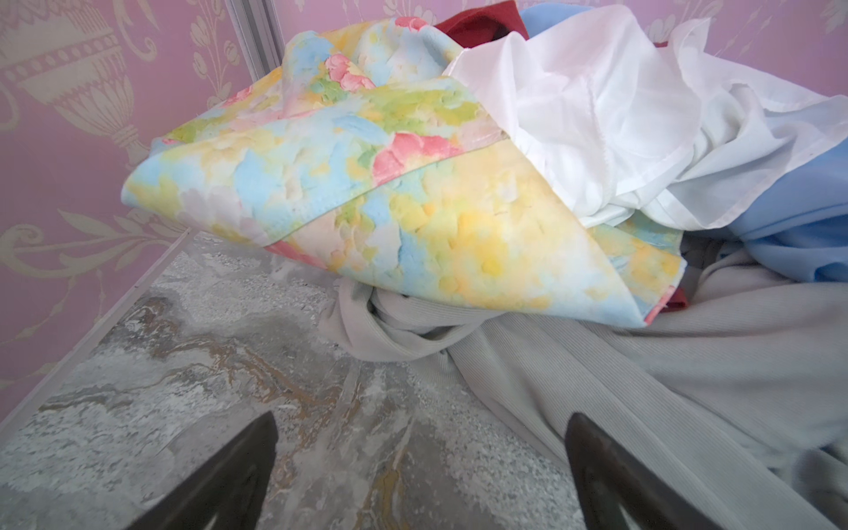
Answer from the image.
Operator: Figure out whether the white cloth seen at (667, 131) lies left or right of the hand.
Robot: right
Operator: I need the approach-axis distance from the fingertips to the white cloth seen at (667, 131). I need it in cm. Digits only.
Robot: 11.0
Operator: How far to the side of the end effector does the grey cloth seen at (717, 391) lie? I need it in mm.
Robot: 118 right
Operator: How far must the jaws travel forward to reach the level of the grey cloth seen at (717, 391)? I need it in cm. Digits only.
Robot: 2.0
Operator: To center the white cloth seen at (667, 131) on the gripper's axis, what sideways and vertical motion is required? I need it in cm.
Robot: 13.6 right, 7.4 up
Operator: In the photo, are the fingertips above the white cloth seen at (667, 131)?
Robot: no
